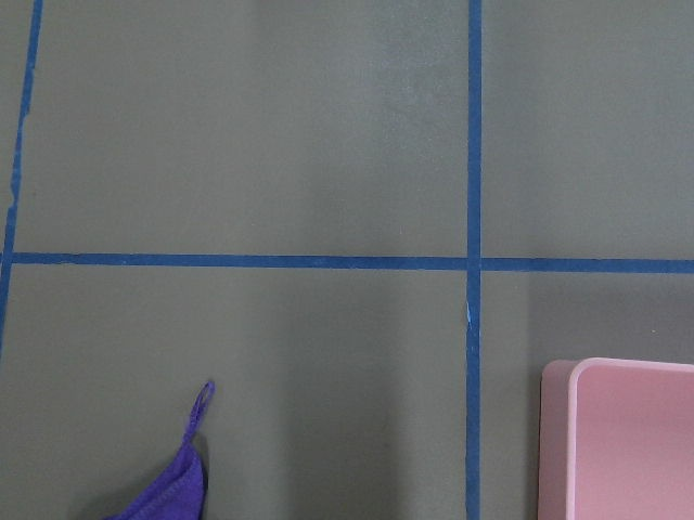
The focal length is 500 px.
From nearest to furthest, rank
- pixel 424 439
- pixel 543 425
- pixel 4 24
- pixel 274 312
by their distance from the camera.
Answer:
pixel 543 425 < pixel 424 439 < pixel 274 312 < pixel 4 24

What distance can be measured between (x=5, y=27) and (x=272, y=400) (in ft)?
1.414

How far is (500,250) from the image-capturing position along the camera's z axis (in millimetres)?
384

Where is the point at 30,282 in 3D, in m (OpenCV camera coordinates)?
(-0.278, 0.021, 0.438)

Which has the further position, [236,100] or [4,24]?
[4,24]

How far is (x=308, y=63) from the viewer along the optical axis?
0.423 m

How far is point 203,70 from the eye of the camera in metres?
0.436

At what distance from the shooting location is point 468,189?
0.393 m

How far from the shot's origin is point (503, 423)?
370mm

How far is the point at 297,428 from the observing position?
39.1 cm

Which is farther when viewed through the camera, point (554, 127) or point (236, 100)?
point (236, 100)

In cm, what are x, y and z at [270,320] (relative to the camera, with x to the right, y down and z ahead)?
(-6.3, 5.0, 40.4)

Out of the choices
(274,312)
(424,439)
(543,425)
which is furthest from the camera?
(274,312)

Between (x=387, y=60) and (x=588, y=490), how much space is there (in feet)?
1.185

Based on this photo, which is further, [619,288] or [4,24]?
[4,24]

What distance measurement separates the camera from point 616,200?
376 millimetres

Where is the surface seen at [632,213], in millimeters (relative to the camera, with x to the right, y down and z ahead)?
(212, -33, 373)

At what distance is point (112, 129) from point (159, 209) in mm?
88

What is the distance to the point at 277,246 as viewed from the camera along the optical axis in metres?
0.410

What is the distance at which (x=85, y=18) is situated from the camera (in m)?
0.460

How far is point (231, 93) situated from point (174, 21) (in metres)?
0.091

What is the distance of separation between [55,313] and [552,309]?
40.8 cm

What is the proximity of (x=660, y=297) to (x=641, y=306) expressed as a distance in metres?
0.015
